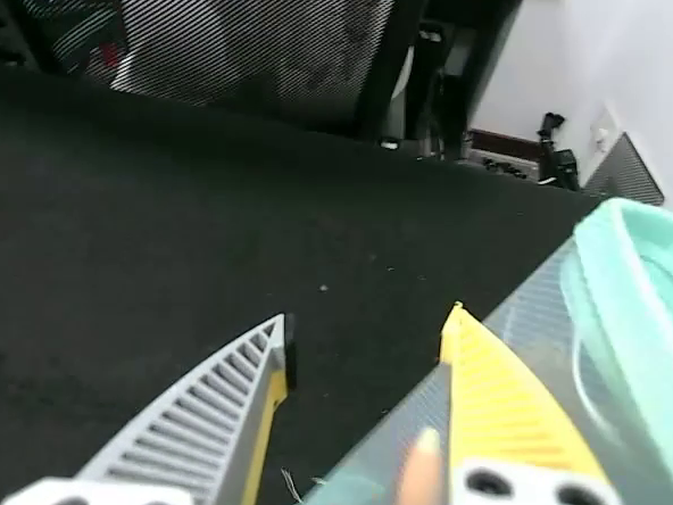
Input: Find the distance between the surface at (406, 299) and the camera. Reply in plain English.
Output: It's 35.5cm away.
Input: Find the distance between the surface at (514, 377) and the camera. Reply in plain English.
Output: It's 10.7cm away.
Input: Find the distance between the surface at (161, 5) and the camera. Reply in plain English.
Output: It's 51.0cm away.
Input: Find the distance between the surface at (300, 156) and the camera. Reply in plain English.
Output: It's 43.6cm away.
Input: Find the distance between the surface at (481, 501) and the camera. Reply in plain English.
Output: It's 7.1cm away.
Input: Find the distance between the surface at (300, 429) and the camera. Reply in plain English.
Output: It's 28.1cm away.
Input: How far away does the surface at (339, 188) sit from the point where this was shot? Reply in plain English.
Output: Looks like 41.9cm.
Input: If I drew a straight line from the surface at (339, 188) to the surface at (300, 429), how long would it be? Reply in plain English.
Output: Close to 20.3cm.
